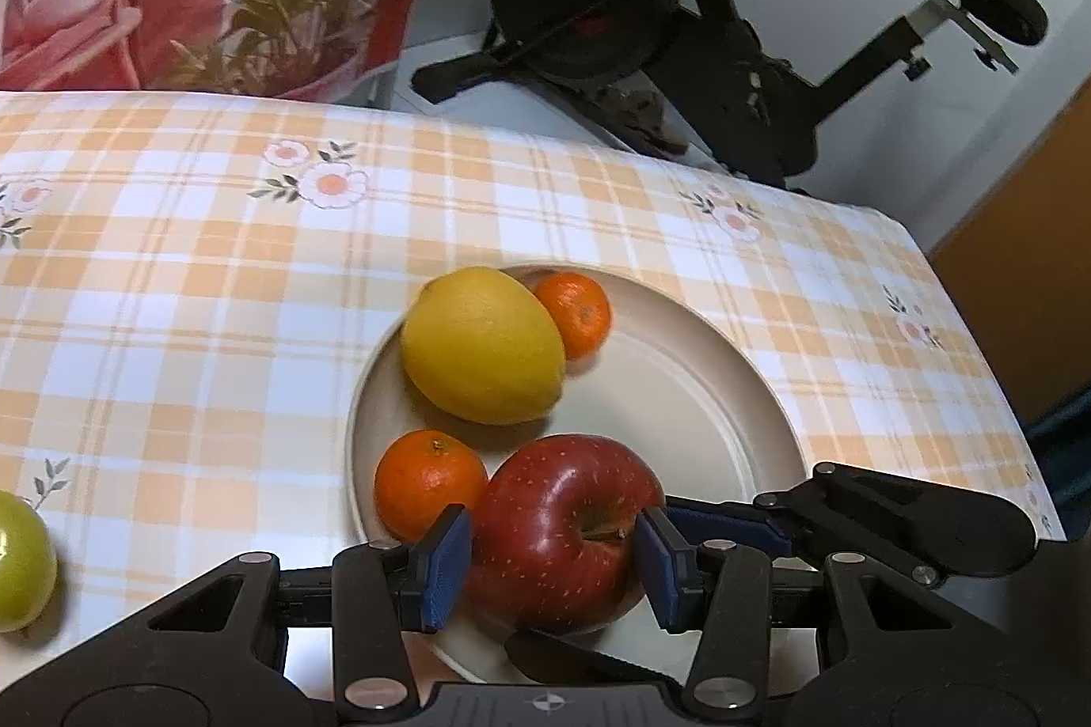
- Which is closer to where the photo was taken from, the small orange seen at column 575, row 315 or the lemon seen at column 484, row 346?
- the lemon
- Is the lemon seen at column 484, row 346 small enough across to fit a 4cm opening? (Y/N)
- N
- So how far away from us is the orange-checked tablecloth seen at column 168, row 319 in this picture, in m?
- 0.22m
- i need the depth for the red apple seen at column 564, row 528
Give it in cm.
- 15cm
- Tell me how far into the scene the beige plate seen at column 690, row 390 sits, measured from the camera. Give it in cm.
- 28cm
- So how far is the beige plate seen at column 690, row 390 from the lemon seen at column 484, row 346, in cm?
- 12cm
